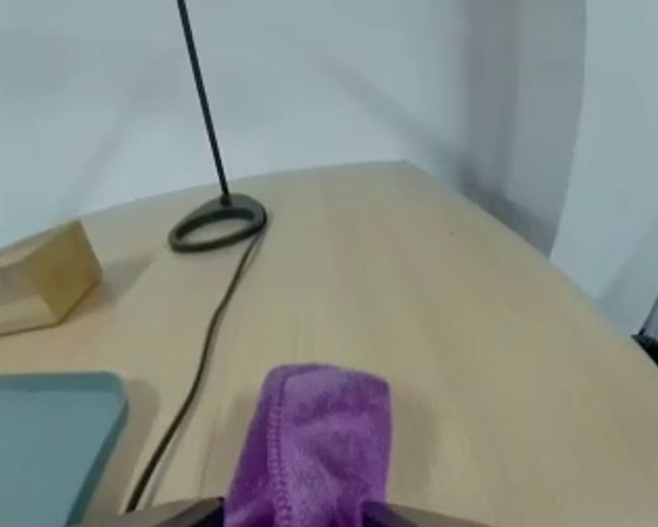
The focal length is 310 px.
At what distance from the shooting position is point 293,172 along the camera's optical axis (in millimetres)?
779

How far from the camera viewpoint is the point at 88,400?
0.166 meters

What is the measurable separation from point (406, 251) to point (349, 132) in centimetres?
56.6

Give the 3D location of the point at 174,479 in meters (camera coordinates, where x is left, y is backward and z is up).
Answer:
(0.078, -0.120, -0.105)

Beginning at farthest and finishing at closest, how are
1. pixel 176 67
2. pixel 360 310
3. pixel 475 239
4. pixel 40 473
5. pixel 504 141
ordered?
pixel 504 141 > pixel 176 67 > pixel 475 239 > pixel 360 310 > pixel 40 473

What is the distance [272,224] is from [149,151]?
1.819ft

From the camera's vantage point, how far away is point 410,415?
0.151m

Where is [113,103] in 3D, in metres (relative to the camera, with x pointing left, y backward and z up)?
(0.521, -0.692, 0.437)

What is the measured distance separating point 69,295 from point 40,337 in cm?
5.7

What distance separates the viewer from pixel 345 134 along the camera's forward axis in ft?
2.620

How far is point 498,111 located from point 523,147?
111 mm

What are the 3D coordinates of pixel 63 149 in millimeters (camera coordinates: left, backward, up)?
(703, -709, 359)

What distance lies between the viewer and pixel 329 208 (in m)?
0.483

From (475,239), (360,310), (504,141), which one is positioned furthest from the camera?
(504,141)

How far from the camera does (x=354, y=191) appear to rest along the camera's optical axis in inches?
22.18

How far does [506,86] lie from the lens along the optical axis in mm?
757

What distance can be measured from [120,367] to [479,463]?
249 millimetres

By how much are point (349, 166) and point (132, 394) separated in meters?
0.711

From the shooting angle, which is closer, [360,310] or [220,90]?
[360,310]

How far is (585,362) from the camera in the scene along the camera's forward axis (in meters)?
0.175

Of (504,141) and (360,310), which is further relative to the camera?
(504,141)

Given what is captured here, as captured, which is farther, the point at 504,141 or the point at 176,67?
the point at 504,141

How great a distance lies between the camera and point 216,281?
12.12 inches
